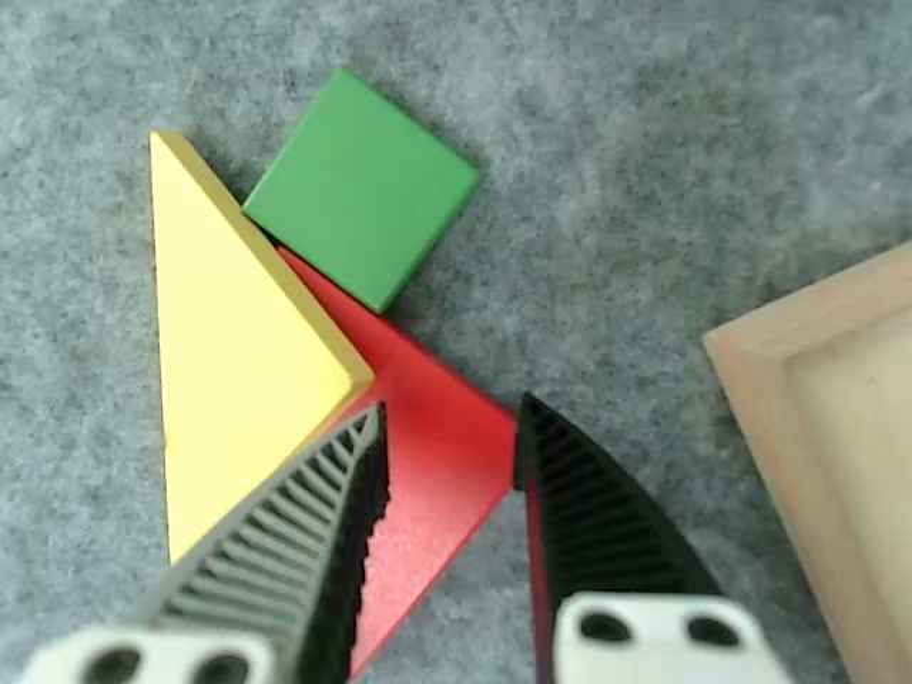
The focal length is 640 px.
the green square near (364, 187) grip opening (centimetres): 3.6
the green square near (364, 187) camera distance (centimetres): 12.8
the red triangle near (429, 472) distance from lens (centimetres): 13.3
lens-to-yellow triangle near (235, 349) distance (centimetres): 12.8
